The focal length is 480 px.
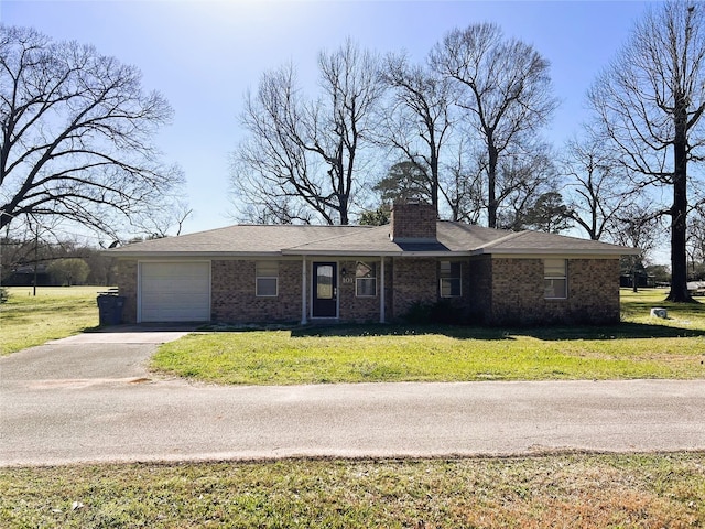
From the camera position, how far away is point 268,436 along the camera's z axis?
16.2 ft

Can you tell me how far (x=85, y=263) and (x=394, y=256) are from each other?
49.9m

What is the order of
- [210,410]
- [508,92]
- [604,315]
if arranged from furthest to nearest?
[508,92]
[604,315]
[210,410]

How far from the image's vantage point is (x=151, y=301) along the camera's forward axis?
1653 cm

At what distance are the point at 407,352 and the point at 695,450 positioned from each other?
19.2ft

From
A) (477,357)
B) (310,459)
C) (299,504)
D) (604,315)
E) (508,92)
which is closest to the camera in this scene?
(299,504)

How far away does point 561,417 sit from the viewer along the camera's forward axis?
5.58 metres

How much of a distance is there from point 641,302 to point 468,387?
24.2 metres

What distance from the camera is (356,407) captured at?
19.5 ft

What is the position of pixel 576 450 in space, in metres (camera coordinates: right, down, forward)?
(2.17, 1.80, 4.62)

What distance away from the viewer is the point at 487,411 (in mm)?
5762

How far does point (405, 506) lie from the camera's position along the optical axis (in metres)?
3.59

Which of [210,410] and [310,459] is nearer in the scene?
[310,459]

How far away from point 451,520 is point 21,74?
32.8m

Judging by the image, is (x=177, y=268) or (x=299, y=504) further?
(x=177, y=268)

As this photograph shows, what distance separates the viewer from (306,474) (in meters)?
4.07

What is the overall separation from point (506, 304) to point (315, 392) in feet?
31.8

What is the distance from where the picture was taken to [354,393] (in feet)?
21.5

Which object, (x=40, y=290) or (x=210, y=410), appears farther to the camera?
(x=40, y=290)

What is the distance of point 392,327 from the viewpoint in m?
14.6

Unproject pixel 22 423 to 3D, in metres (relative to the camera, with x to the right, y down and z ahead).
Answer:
(-3.70, 1.78, 5.35)

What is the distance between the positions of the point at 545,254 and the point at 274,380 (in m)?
10.3

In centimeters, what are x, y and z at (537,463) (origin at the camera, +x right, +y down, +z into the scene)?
(167, 180, 433)
